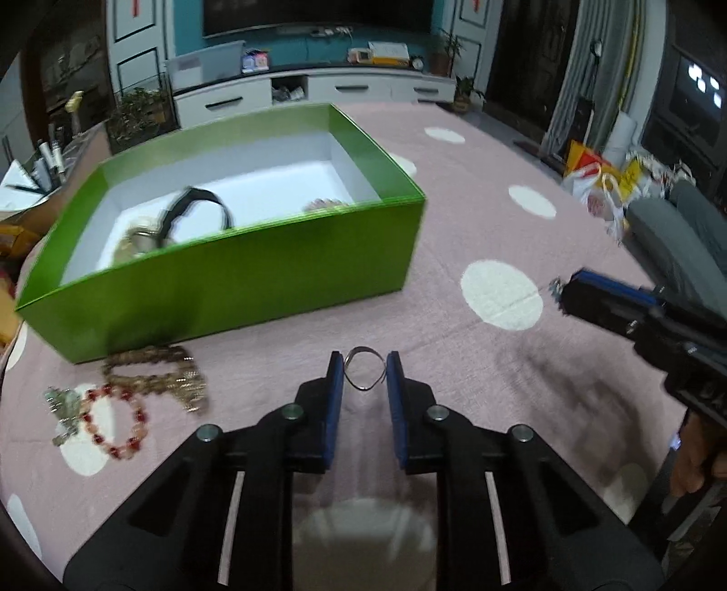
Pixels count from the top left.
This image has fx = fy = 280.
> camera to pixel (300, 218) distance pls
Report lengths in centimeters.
approx. 11.7 centimeters
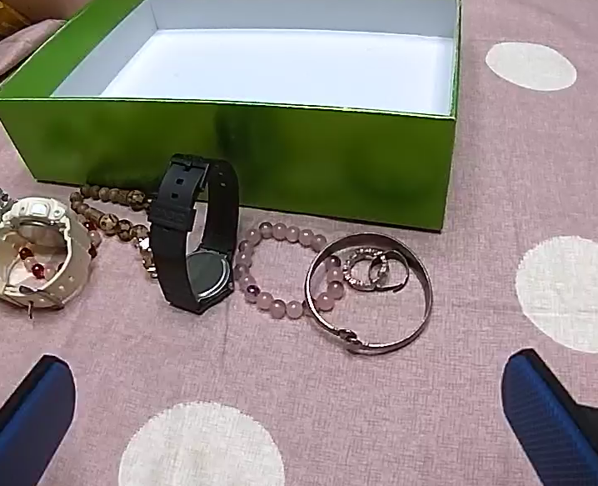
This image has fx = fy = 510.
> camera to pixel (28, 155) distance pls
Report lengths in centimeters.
approx. 30.6 centimeters
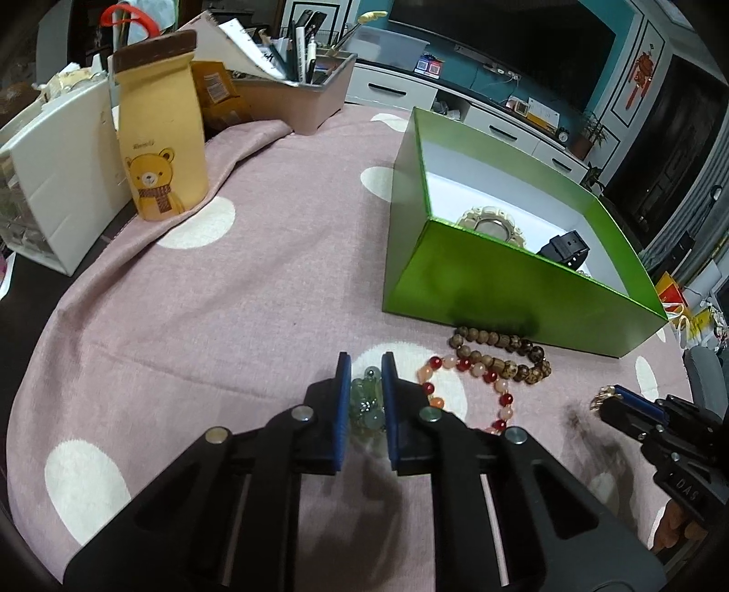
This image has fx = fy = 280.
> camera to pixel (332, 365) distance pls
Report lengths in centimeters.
approx. 14.2 centimeters
